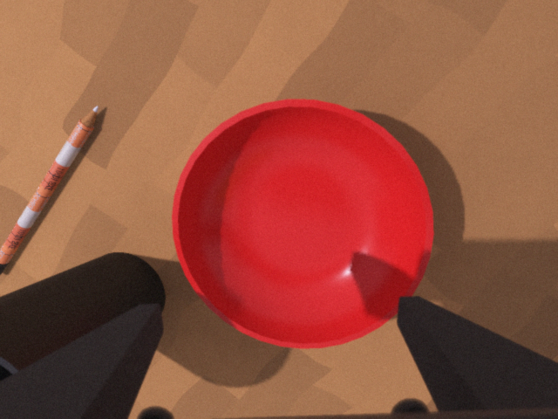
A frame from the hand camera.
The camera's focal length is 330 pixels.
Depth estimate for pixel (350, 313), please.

0.169 m

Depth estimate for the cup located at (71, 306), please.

0.140 m

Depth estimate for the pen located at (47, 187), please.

0.191 m

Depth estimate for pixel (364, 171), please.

0.161 m

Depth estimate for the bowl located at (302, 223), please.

0.177 m

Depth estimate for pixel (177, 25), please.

0.165 m

